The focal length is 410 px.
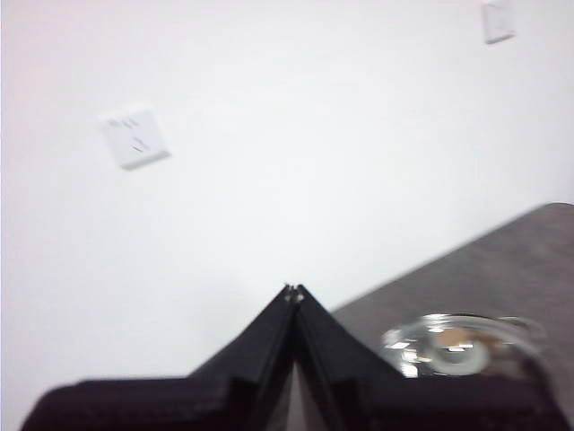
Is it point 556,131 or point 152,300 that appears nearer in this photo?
point 152,300

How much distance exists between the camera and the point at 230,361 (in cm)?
8.5

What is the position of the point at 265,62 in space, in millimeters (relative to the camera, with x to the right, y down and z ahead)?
(-53, -295, 784)

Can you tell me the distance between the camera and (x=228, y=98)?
0.770m

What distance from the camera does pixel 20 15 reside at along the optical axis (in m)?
0.625

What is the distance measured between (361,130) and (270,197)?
0.249m

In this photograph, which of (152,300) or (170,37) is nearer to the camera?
(170,37)

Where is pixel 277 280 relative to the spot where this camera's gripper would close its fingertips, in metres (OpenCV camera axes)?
(-0.035, 0.114, 0.752)

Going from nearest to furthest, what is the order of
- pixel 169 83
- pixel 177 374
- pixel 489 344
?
1. pixel 489 344
2. pixel 169 83
3. pixel 177 374

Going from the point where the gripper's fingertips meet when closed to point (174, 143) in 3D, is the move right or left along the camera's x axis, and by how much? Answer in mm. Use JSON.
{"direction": "left", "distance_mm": 218}

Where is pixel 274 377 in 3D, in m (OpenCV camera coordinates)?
(-0.004, 0.036, 0.091)

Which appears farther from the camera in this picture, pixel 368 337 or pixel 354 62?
pixel 354 62

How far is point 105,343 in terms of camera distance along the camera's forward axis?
0.770 m

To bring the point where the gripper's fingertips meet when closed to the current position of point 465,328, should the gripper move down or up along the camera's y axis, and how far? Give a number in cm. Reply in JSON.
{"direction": "down", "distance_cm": 15.1}

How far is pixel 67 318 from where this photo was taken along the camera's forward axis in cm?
73.2

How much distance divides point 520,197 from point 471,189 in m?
0.178

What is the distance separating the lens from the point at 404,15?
2.833 ft

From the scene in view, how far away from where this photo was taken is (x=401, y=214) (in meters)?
0.970

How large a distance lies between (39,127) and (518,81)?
41.06 inches

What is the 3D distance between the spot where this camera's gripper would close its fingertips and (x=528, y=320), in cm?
66.3

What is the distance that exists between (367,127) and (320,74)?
0.509 feet

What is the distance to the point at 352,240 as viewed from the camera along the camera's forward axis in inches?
36.84

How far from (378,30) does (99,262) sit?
2.343 feet

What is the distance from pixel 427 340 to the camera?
630mm

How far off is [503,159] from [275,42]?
2.152ft

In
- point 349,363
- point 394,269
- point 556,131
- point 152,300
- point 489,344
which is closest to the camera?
point 349,363

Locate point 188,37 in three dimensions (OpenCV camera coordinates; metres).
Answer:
(-0.185, -0.316, 0.724)
